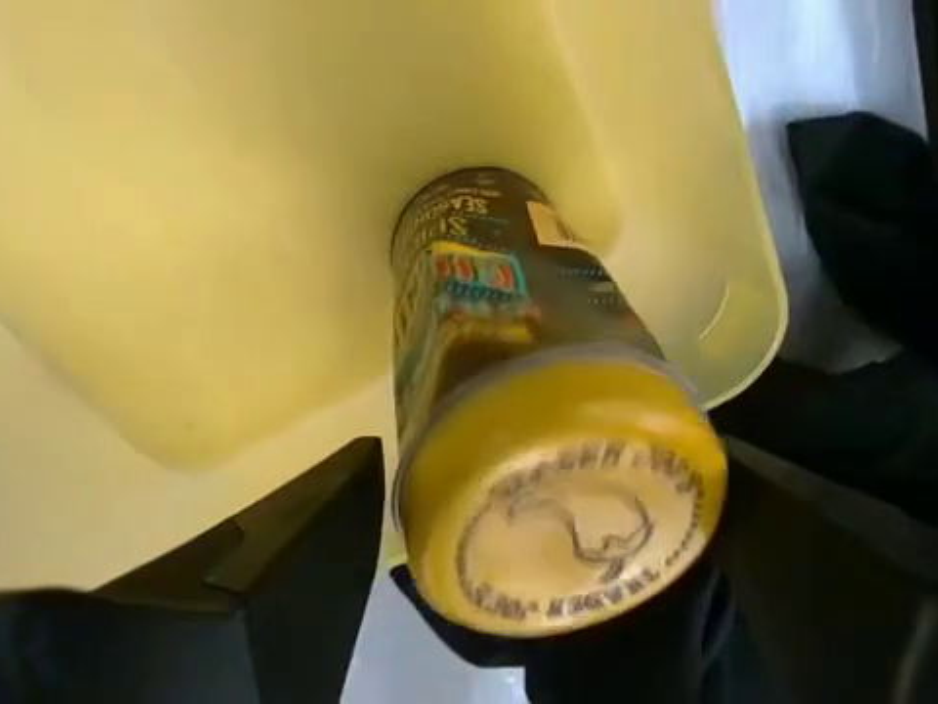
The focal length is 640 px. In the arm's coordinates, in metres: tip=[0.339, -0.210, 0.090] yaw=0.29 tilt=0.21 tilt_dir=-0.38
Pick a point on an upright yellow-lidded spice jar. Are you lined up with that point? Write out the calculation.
Upright yellow-lidded spice jar: pixel (528, 419)
Spot straight below the gripper: (551, 464)
Error right in the picture ≈ -0.010 m
Error up in the picture ≈ 0.024 m
Picture right, in the arm's axes = (cos(yaw), sin(yaw)) = (cos(0.29), sin(0.29)) = (0.958, 0.286)
Picture up, in the arm's axes = (-sin(yaw), cos(yaw)) = (-0.286, 0.958)
Move = error right * picture right + error up * picture up = -0.010 * (0.958, 0.286) + 0.024 * (-0.286, 0.958) = (-0.016, 0.020) m
Goal = tip + move = (0.339, -0.210) + (-0.016, 0.020) = (0.323, -0.190) m
Length of the move = sqrt((-0.016)^2 + 0.020^2) = 0.026 m
Lined up (within 0.02 m)? 0.026 >= 0.02, so no
